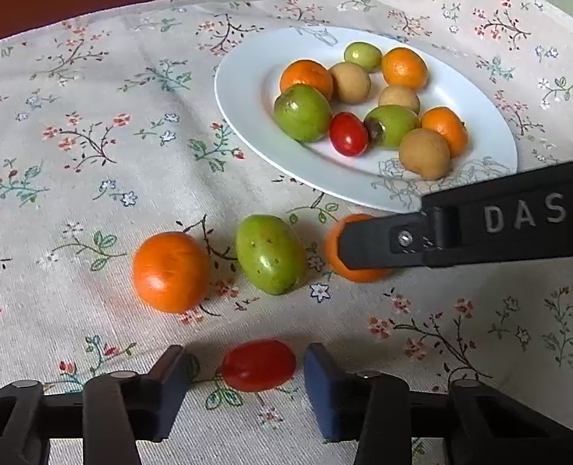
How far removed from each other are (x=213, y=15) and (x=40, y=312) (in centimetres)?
27.5

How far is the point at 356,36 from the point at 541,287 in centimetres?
24.0

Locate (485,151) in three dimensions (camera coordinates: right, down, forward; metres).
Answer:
(0.130, -0.053, 0.271)

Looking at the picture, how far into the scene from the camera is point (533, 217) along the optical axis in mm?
84

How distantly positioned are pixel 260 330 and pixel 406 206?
0.10m

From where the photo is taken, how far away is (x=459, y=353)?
183 mm

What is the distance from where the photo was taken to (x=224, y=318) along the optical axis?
0.588 ft

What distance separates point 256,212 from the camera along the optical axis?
22.1cm

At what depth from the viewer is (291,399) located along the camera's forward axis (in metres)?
0.16

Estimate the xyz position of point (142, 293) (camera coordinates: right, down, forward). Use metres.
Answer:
(-0.055, 0.023, 0.165)

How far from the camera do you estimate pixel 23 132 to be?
23.5 centimetres

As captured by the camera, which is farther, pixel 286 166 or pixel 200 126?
pixel 200 126

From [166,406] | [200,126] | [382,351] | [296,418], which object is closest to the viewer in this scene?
[166,406]

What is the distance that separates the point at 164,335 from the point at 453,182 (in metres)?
0.18

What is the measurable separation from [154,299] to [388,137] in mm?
156

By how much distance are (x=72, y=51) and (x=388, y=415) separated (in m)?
0.33

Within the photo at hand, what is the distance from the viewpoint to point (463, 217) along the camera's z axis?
10.0 cm

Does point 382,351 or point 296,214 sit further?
point 296,214

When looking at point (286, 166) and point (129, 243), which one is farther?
point (286, 166)

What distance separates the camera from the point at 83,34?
30.9cm

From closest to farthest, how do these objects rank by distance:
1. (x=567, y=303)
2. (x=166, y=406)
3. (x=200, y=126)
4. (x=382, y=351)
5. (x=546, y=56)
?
(x=166, y=406) < (x=382, y=351) < (x=567, y=303) < (x=200, y=126) < (x=546, y=56)

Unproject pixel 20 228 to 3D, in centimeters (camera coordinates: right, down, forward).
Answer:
(-12.8, -0.3, 19.1)

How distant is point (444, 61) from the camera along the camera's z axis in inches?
14.17
